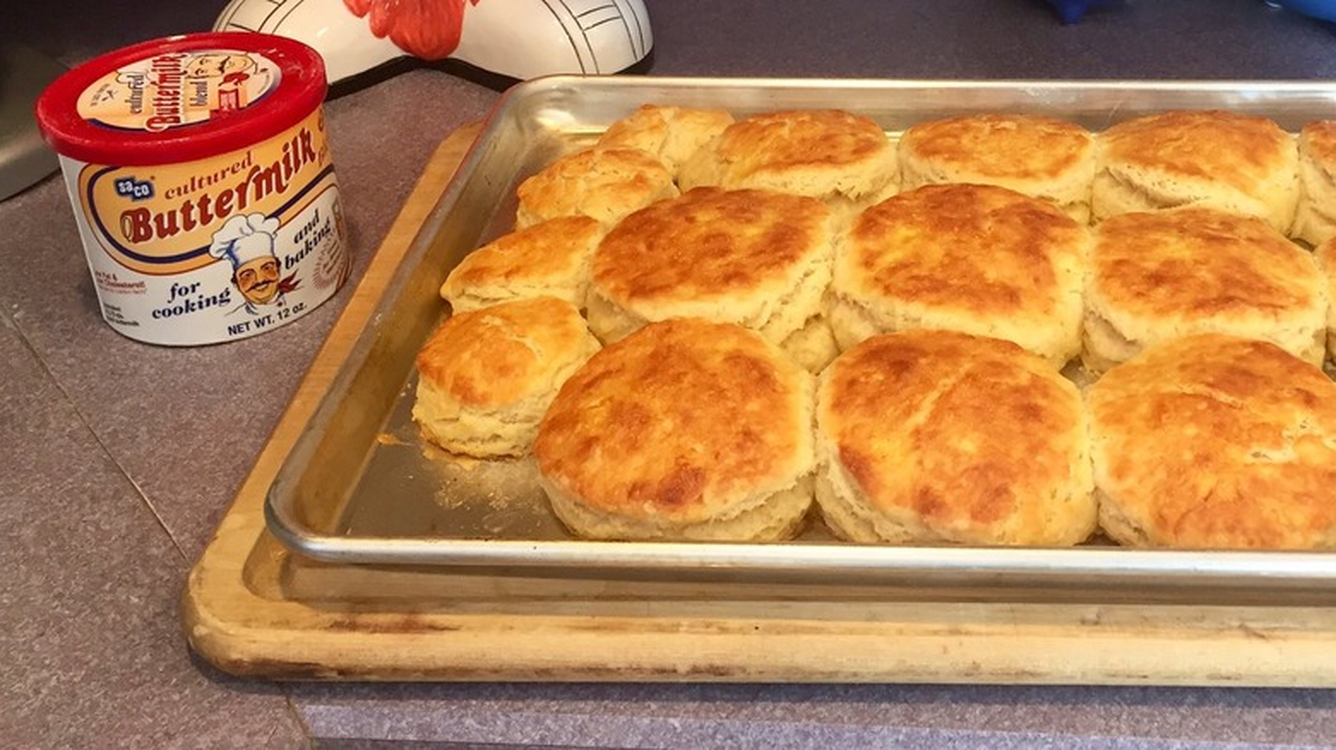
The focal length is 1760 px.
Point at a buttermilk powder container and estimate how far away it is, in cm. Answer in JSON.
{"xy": [202, 184], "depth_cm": 61.2}
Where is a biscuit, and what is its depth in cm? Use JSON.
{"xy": [682, 439], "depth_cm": 55.6}
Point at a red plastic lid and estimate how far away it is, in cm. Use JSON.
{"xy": [180, 100], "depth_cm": 62.5}
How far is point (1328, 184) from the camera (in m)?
0.66
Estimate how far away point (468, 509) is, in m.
0.59
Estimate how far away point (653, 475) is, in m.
0.55
